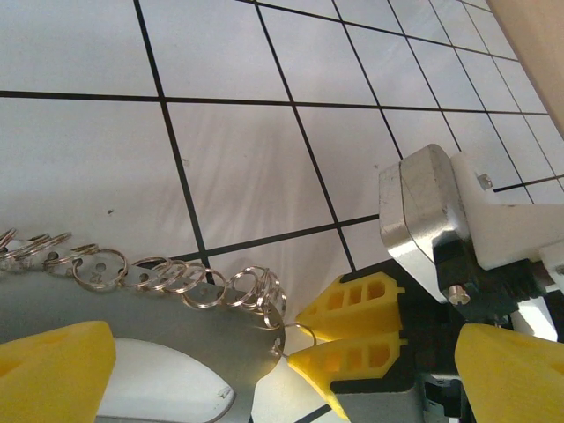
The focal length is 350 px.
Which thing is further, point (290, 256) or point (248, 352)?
point (290, 256)

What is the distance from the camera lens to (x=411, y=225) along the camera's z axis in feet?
0.341

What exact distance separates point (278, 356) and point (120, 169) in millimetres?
133

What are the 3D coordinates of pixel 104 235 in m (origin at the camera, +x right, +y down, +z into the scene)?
(-0.087, 0.011, 0.171)

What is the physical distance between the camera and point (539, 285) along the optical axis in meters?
0.087

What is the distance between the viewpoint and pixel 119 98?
0.201m

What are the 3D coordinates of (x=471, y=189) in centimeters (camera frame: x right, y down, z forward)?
(5.9, -0.7, 10.7)

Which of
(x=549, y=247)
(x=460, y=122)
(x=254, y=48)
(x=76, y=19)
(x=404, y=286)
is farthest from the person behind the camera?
(x=460, y=122)

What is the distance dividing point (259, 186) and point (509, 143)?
371 millimetres

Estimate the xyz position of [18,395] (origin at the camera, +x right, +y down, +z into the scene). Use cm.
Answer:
(-4.7, 3.3, 6.3)

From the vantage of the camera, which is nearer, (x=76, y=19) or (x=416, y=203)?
(x=416, y=203)

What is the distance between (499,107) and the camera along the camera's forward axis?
17.95 inches

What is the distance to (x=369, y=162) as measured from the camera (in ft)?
0.943

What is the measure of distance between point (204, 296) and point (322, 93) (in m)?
0.194

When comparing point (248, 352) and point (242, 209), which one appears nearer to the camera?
point (248, 352)

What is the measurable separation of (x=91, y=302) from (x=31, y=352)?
9.1cm

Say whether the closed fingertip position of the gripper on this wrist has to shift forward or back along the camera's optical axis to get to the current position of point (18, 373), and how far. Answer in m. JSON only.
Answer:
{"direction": "back", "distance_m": 0.028}

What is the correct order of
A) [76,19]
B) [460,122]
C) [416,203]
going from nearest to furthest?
1. [416,203]
2. [76,19]
3. [460,122]

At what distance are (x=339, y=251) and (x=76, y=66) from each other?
0.641 ft

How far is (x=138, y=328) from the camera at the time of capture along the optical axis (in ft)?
0.535

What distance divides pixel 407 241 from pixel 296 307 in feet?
0.382

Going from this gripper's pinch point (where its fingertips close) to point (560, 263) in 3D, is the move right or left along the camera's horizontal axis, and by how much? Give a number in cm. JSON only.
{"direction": "right", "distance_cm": 6.2}

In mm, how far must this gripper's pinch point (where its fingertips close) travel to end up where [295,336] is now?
113

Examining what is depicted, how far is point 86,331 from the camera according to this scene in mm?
83

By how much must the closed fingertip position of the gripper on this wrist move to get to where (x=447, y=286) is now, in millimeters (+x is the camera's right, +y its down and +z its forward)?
(44, -14, 1)

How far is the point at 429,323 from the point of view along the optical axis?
145 mm

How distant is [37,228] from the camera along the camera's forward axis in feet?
0.519
